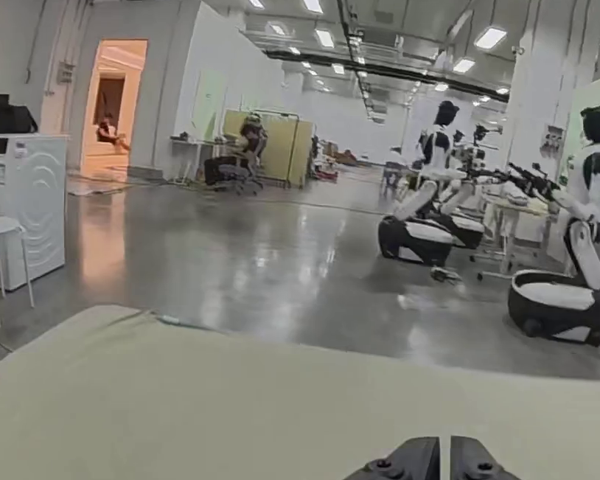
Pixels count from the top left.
Can you tell how far the point at 570,390 is from the camera? -> 84.5 centimeters.
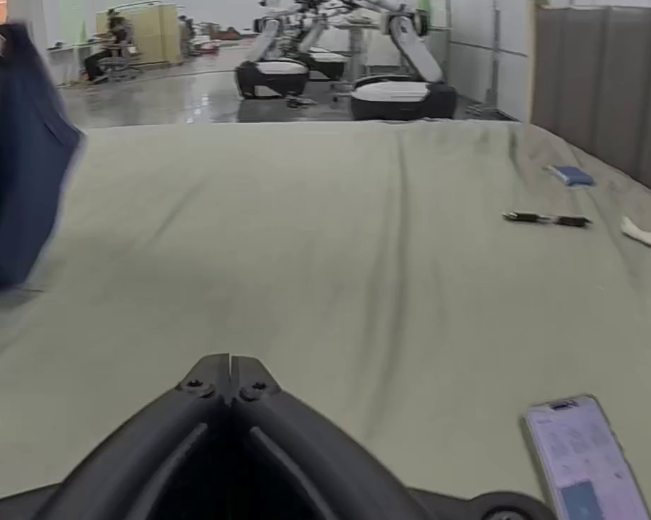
Can you tell how far the point at 540,65 is from the camera? -> 99.0 centimeters.
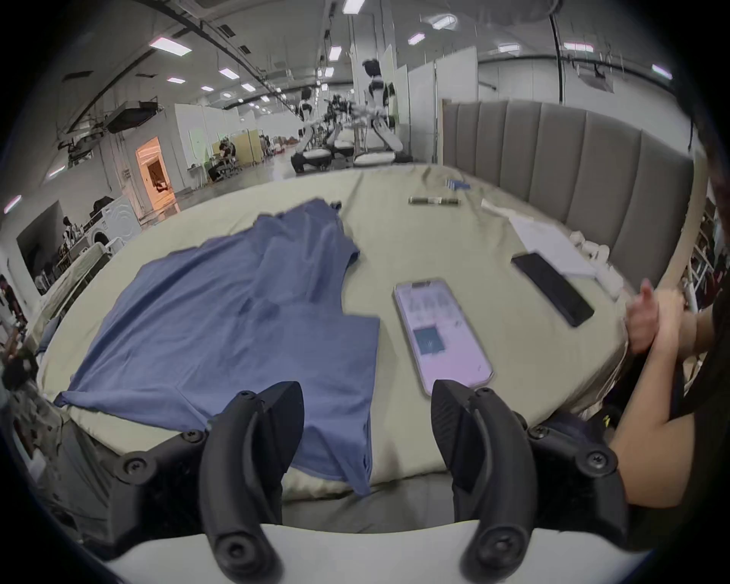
Can you tell how far the point at 329,423 is from the camera? -> 16.1 centimeters.
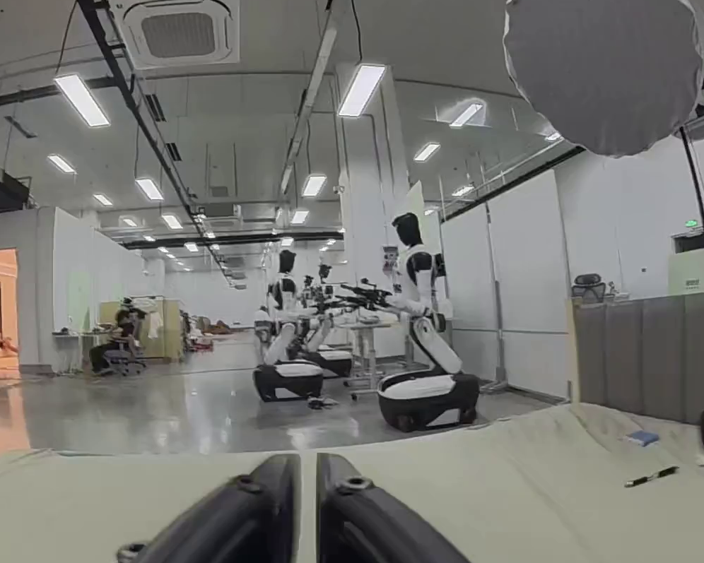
Can you tell how far the point at 163,262 is from the camera? -> 759.7 centimeters.
